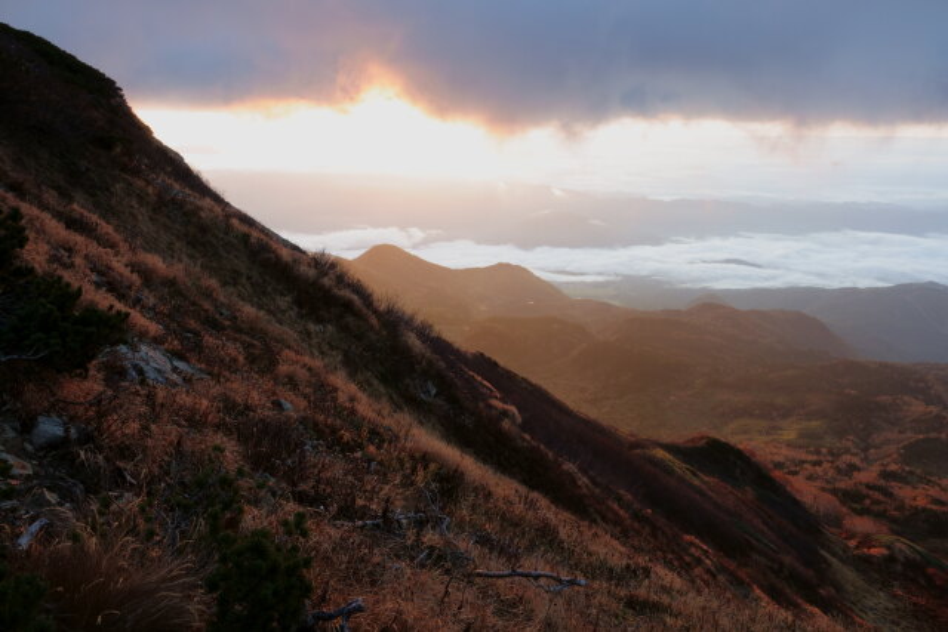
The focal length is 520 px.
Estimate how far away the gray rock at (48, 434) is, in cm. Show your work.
Opposite edges: (29, 433), (68, 433)
Actual size ≈ 33.1 cm
Apparent size = 68 − 29 = 39 px
Distance from the camera = focal length × actual size / apparent size = 520 × 33.1 / 39 = 441.3 cm
